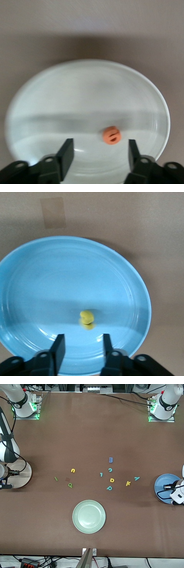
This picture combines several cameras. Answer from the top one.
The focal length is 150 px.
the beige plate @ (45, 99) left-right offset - 6.9 centimeters left.
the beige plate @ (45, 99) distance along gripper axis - 2.1 centimeters.
